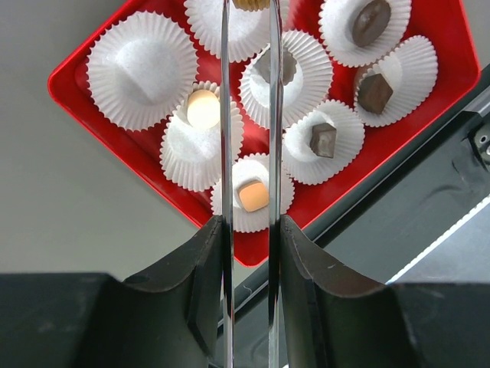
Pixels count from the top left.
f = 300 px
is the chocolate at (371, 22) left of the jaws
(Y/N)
N
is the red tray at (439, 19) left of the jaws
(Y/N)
N
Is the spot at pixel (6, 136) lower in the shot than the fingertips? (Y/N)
N
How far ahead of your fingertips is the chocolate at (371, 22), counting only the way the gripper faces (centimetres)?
17.3 centimetres
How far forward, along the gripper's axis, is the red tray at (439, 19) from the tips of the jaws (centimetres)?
16.4 centimetres
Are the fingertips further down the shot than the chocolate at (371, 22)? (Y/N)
Y
